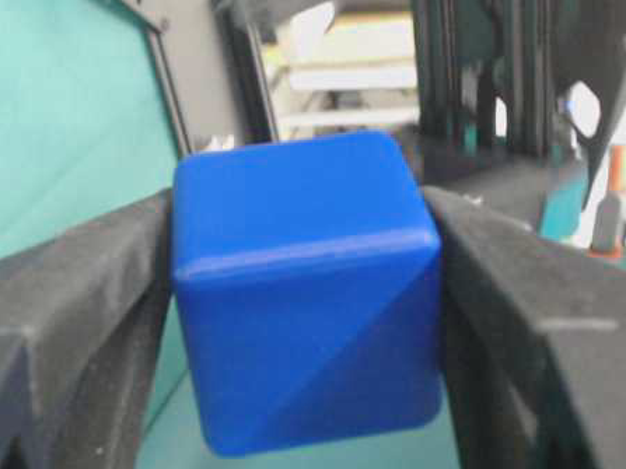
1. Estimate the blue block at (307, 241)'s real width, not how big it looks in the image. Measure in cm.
3.7 centimetres
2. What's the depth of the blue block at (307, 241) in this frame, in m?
0.129 metres, roughly.
